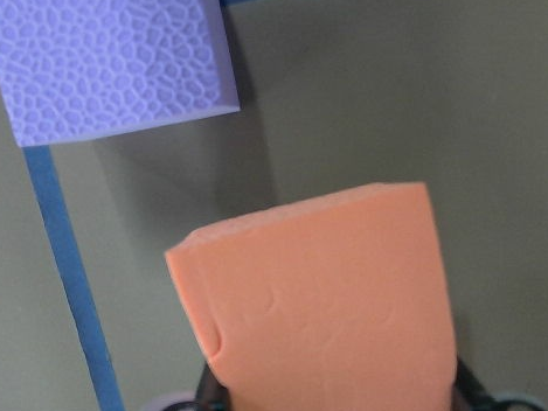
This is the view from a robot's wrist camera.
Out of the surface at [288, 43] and the surface at [148, 33], which one is the farther away? Answer in a sentence.
Between the surface at [288, 43] and the surface at [148, 33], the one lying at greater depth is the surface at [288, 43].
Estimate depth: the surface at [112, 37]. Answer in a sentence.
The surface at [112, 37] lies at roughly 14.5 cm from the camera.
Could you estimate how far the surface at [83, 335] is from the camera? Answer in a sentence.
From where the picture was taken, the surface at [83, 335] is about 22.3 cm away.
Give the depth of the surface at [345, 381] relative to the camera. Answer in a sentence.
The camera's distance to the surface at [345, 381] comes out to 12.0 cm.
